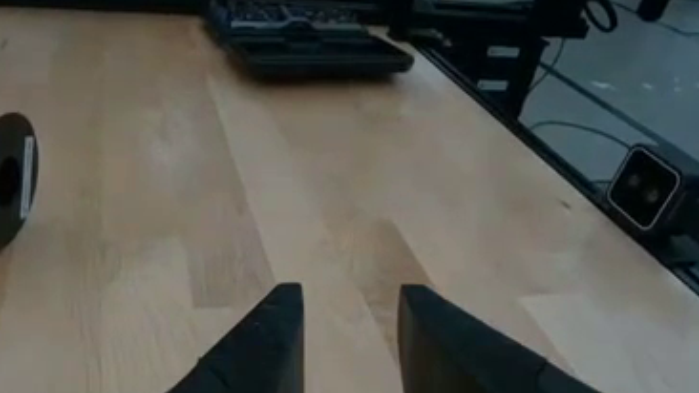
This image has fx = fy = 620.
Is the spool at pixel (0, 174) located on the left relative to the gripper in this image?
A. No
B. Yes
B. Yes
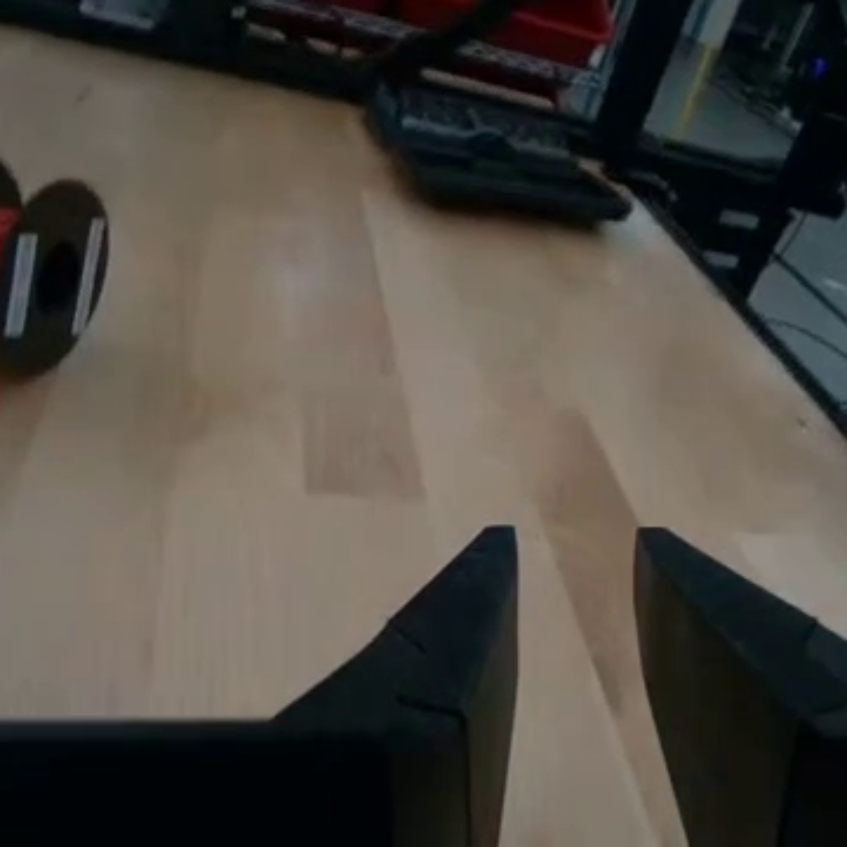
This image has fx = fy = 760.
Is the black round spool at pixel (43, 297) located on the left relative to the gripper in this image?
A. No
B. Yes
B. Yes
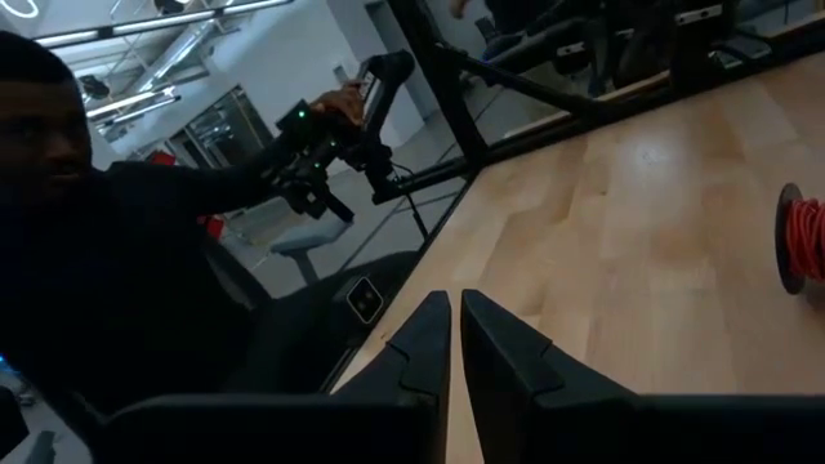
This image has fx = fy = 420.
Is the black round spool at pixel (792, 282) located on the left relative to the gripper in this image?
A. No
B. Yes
A. No
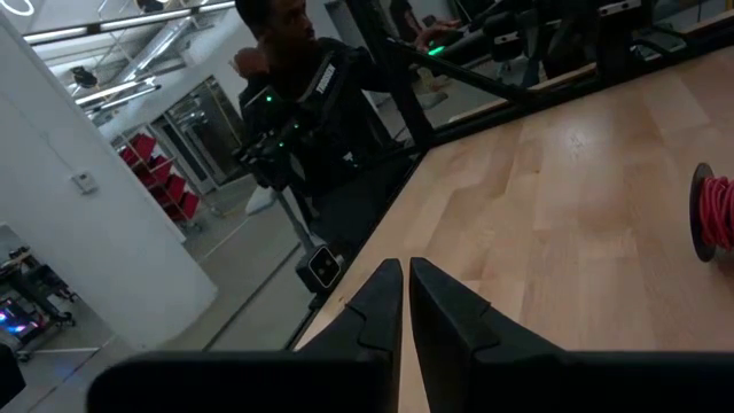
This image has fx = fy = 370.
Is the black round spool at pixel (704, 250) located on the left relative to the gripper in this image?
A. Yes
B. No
B. No
